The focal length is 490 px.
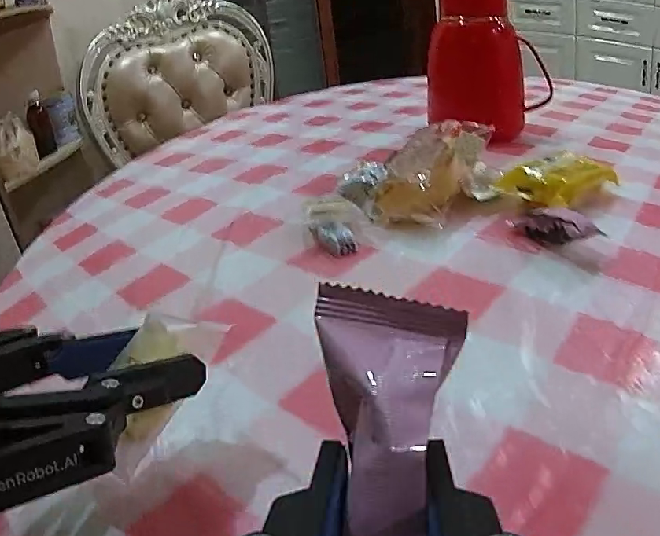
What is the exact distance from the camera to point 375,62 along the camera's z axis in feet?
8.458

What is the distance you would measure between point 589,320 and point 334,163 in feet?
1.283

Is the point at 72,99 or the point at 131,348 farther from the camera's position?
the point at 72,99

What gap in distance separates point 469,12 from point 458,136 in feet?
0.821

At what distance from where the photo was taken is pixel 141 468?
229mm

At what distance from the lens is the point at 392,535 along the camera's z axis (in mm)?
91

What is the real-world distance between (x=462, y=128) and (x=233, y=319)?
27.4cm

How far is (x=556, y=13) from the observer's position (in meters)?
1.918

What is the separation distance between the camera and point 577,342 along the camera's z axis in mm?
259

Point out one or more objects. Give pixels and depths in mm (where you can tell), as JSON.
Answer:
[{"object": "tufted chair", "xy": [181, 78], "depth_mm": 1177}, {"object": "mauve snack pouch", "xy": [389, 393]}]

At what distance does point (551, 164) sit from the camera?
1.341 feet

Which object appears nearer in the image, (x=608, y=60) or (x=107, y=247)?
(x=107, y=247)

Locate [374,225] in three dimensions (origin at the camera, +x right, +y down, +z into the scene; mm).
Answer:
(39, -39, 430)

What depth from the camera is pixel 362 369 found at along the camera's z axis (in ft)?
0.361

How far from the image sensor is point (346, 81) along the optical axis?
2394mm

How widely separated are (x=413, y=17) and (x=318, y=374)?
2.592 meters

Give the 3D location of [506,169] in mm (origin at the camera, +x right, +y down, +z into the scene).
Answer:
(198, -117, 518)

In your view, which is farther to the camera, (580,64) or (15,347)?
(580,64)
